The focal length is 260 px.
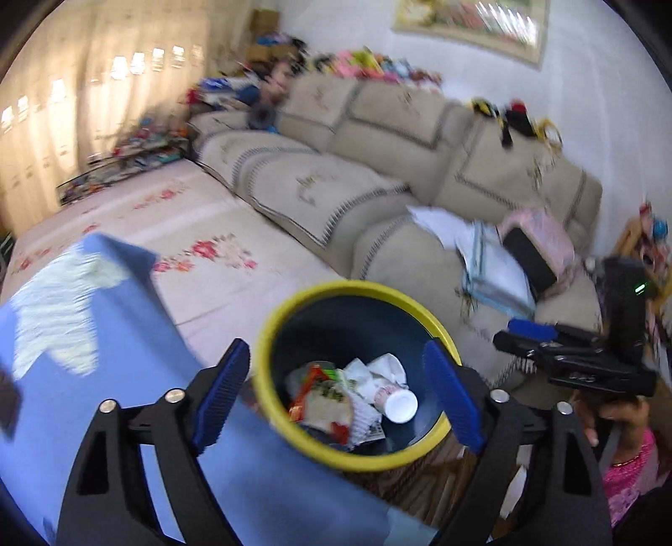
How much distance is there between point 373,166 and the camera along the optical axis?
129.6 centimetres

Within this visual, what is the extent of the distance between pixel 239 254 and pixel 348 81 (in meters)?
1.310

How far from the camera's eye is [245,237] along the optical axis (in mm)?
1120

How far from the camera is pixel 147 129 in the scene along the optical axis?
158.9cm

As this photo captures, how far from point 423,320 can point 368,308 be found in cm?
7.5

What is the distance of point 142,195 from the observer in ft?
4.236

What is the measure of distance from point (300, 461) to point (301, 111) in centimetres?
190.3

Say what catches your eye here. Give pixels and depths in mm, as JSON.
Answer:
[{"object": "white pill bottle", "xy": [397, 401], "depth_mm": 304}, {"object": "blue-clothed table", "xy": [126, 378], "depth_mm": 144}]

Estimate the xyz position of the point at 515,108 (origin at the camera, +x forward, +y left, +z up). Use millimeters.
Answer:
(842, -913, 847)

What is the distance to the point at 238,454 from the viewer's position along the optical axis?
13.4cm

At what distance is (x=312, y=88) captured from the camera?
4.758 ft

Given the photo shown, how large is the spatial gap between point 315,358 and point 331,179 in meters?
0.856

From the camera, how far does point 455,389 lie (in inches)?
3.28

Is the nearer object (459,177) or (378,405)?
(378,405)

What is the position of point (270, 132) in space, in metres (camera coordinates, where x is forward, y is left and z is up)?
(1.649, 0.473, 1.069)

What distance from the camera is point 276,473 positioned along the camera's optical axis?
5.15 inches

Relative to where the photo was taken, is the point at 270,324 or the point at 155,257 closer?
the point at 270,324

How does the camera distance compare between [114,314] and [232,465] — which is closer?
[232,465]
